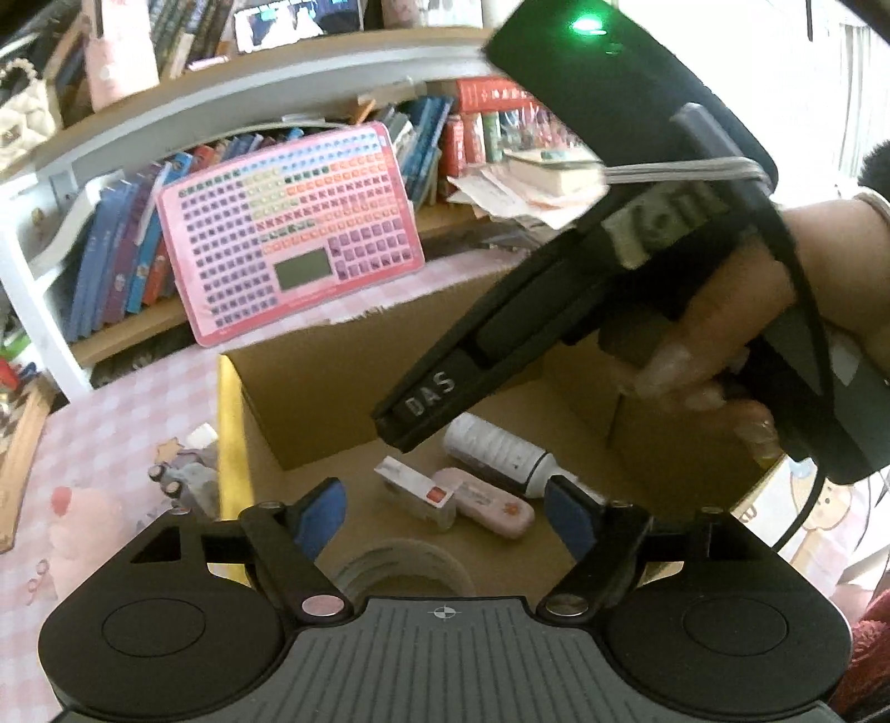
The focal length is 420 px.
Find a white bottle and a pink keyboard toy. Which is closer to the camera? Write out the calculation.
White bottle: at (511, 462), depth ≈ 26.7 cm
Pink keyboard toy: at (282, 229), depth ≈ 46.8 cm
Comparison: 26.7 < 46.8
Closer to the camera: white bottle
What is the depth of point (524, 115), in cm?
61.7
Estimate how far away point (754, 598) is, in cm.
5.0
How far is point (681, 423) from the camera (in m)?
0.216
